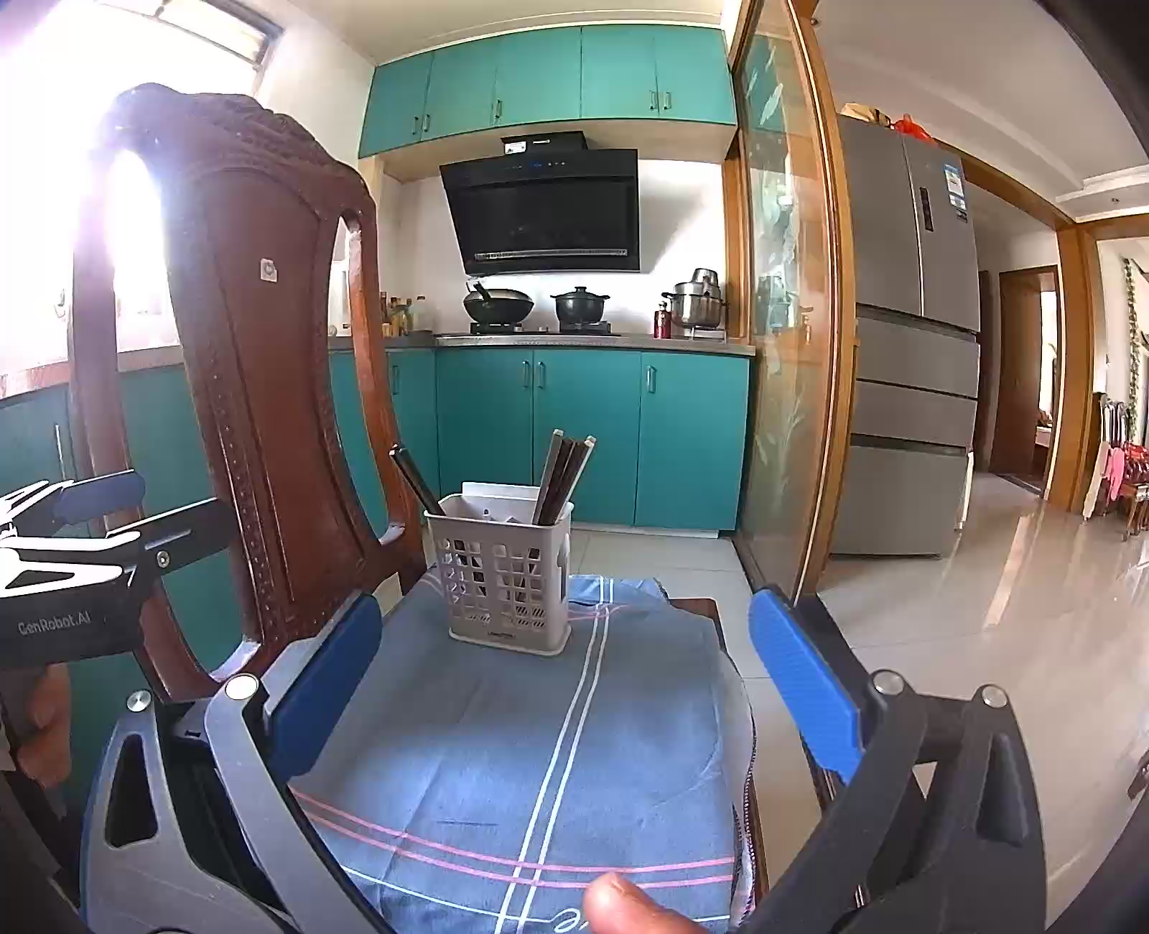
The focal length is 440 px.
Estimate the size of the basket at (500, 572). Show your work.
Real size: about 18.6 cm
Edge pixels: (495, 645), (499, 484)
Size in pixels = sqrt((499 - 495)^2 + (645 - 484)^2) = 161 px
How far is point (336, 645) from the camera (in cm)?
8.8
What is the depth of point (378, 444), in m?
0.529
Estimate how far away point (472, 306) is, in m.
1.887
